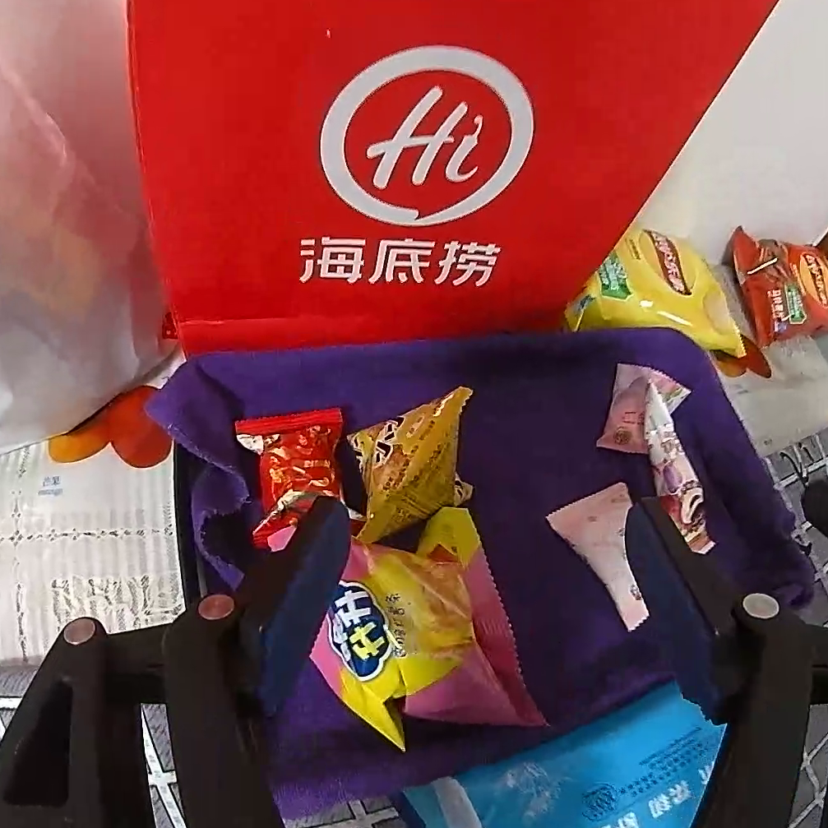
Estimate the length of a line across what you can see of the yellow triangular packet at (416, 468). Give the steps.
True size ~ 4.2 cm
Edge pixels: (395, 421), (436, 513)
Apparent size = sqrt((436 - 395)**2 + (513 - 421)**2) = 101 px
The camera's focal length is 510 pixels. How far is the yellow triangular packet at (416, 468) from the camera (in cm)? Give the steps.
Distance from the camera = focal length * true size / apparent size = 510 * 4.2 / 101 = 21.2 cm
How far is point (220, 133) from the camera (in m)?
0.146
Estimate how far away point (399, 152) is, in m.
0.180
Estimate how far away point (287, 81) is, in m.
0.139
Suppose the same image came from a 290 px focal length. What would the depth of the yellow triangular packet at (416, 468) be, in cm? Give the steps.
Distance from the camera = focal length * true size / apparent size = 290 * 4.2 / 101 = 12.1 cm
